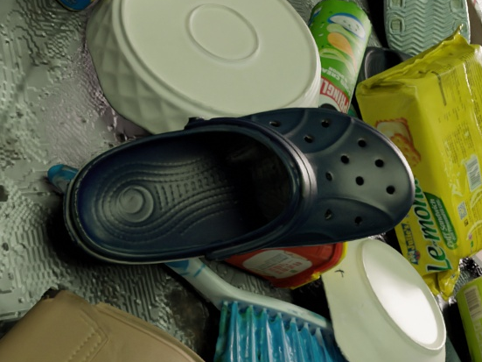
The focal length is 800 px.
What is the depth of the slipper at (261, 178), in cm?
55.5
